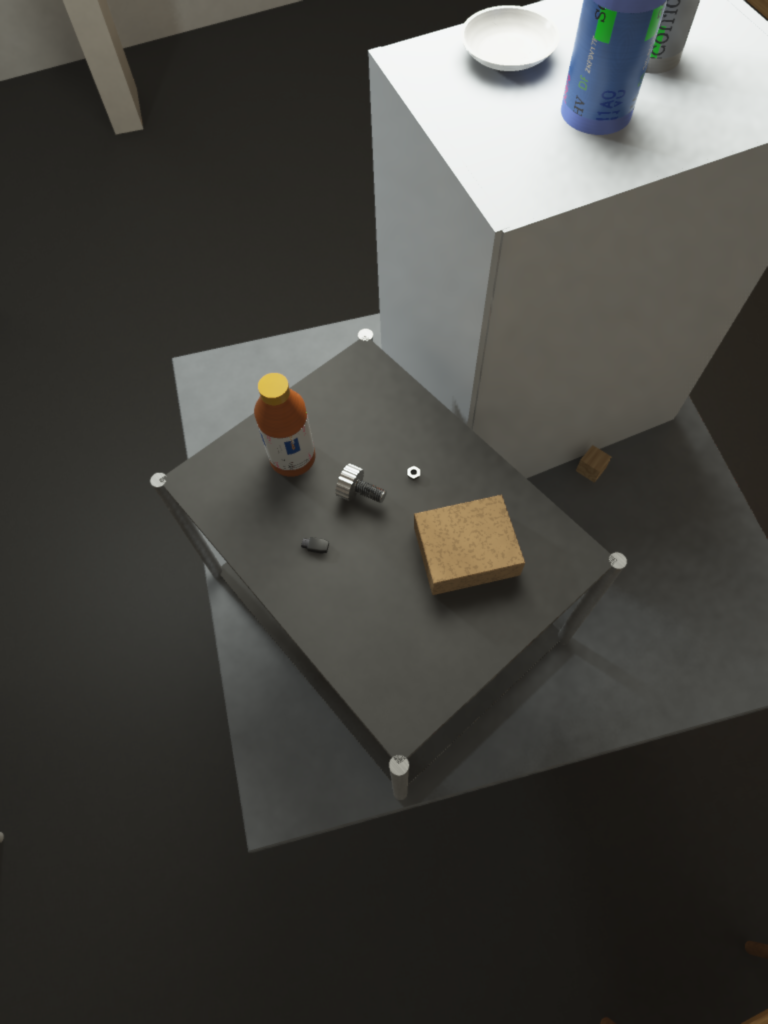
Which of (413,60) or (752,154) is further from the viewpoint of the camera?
(413,60)

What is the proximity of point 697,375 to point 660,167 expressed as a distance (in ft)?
1.55

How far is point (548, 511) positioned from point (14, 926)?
1.71m

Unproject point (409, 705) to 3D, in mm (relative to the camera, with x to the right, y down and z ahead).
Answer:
(25, 189, 698)

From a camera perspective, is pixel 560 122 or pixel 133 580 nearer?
pixel 560 122

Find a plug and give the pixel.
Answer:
(315, 545)

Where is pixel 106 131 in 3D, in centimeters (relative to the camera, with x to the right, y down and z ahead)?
(-115.5, -158.3, 296.8)

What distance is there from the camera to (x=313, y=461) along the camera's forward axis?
2.687ft

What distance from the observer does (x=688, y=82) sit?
2.374 feet

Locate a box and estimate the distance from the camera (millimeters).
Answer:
(468, 544), 733 millimeters

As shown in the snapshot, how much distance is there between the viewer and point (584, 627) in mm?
1031

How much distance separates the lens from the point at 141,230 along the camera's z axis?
2708 mm

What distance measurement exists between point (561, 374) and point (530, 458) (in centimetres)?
20.3

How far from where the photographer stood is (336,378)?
0.87m

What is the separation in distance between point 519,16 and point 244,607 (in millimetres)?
811

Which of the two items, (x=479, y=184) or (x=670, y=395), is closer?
(x=479, y=184)

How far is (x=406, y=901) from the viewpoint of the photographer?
1699mm

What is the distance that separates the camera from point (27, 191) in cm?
281.9

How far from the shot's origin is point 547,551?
0.77 meters
